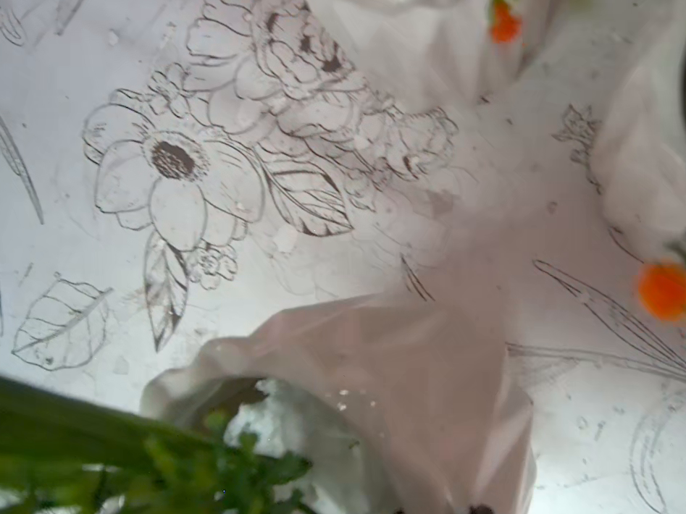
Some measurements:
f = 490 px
Is the point at [347, 187] set back farther from the camera than the point at [8, 1]? Answer: no
What is the distance between the point at [2, 105] and the point at [236, 287], measured point to point in cm? Answer: 15.5cm
Find the depth of the point at [2, 105]. In cm, please. Answer: 28.6cm
Camera-to-point at [108, 352] range in cm? Answer: 25.8cm
I want to know how far the point at [236, 287] is from the camera. In cm, please. Answer: 23.7cm
From the point at [580, 184], how far is the point at [347, 187] in cm? Answer: 10.0cm
Need depth of the point at [90, 279] from the camera. In cm, please. Answer: 26.3cm
distance from camera to the point at [580, 184] in cm? Answer: 18.6cm
